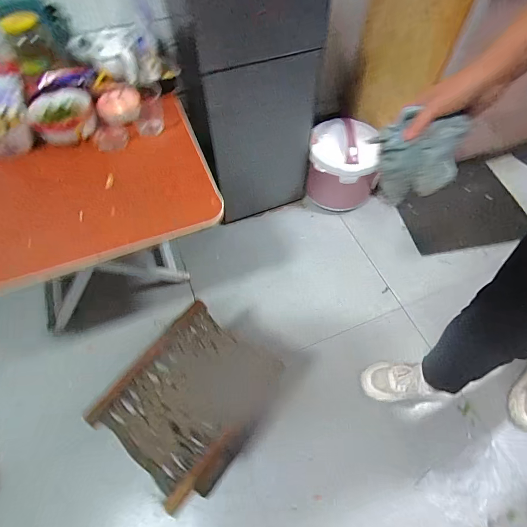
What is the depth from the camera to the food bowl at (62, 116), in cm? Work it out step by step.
Edges: (27, 116), (96, 116)
Physical size across the view ≈ 15.2 cm
Size in the image = 96 − 27 = 69 px
Focal length ≈ 320 px
Depth = focal length × physical size / size in the image = 320 × 15.2 / 69 = 70.5 cm
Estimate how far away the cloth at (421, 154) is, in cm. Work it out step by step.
Edges: (369, 141), (462, 141)
Physical size across the view ≈ 13.5 cm
Size in the image = 462 − 369 = 93 px
Depth = focal length × physical size / size in the image = 320 × 13.5 / 93 = 46.5 cm
